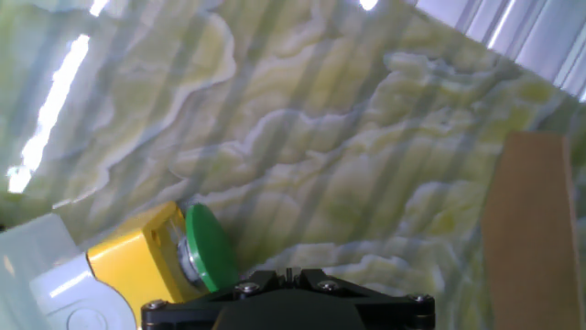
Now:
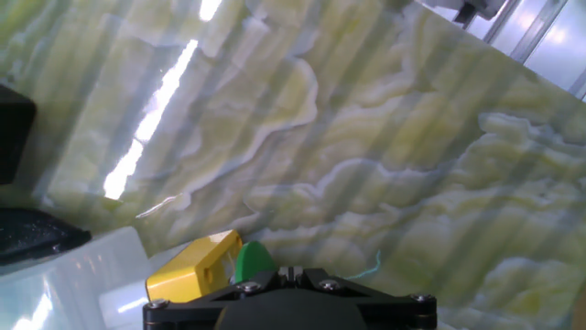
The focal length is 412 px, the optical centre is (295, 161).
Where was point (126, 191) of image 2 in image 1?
[34, 177]
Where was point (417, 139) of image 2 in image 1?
[333, 85]
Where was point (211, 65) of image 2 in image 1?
[116, 26]
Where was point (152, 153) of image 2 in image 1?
[60, 129]
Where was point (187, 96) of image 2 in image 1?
[93, 64]
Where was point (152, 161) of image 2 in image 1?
[60, 139]
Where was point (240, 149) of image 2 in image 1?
[159, 114]
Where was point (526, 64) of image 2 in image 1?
[417, 5]
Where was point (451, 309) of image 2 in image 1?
[380, 240]
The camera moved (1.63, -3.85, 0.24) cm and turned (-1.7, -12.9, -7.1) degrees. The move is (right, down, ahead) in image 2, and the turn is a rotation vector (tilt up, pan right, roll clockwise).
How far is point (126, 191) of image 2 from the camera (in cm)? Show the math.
In image 1: (34, 177)
Lens distortion: small
With the camera's turn undone = (34, 177) rotated by (1.7, 12.9, 7.1) degrees = (150, 140)
Shift in y = 140 - 191 = -51 px
Pixels from centre = 140 - 161 = -21 px
Depth = (focal length × move down - pixels from centre × move ahead) / shift = (412 × (-3.85) - (-21) × 0.24) / (-51) = (-1586.2 - (-5.04)) / (-51) = -1581.16 / (-51) = 31.0 cm
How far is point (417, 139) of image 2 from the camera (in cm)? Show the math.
In image 1: (333, 85)
Lens distortion: small
With the camera's turn undone = (333, 85) rotated by (1.7, 12.9, 7.1) degrees = (441, 80)
Shift in y = 80 - 139 = -59 px
Pixels from centre = 80 - 161 = -81 px
Depth = (focal length × move down - pixels from centre × move ahead) / shift = (412 × (-3.85) - (-81) × 0.24) / (-59) = (-1586.2 - (-19.44)) / (-59) = -1566.76 / (-59) = 26.6 cm
